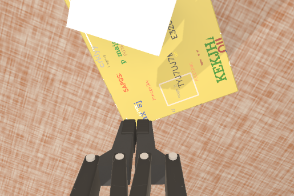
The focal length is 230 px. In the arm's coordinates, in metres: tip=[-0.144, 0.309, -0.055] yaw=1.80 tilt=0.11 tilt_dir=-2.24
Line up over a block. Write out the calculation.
Block: at (119, 11)
Going straight down, the gripper lands at: (141, 111)
Error right in the picture ≈ -0.009 m
Error up in the picture ≈ 0.078 m
Picture right, in the arm's axes = (cos(yaw), sin(yaw)) = (cos(1.80), sin(1.80)) = (-0.227, 0.974)
Picture up, in the arm's axes = (-sin(yaw), cos(yaw)) = (-0.974, -0.227)
Move = error right × picture right + error up × picture up = -0.009 × (-0.227, 0.974) + 0.078 × (-0.974, -0.227) = (-0.074, -0.026) m
Target = tip + move = (-0.144, 0.309) + (-0.074, -0.026) = (-0.218, 0.283) m
Length of the move = √((-0.074)² + (-0.026)²) = 0.078 m
Lined up before moving (within 0.02 m)? 0.078 ≥ 0.02, so no
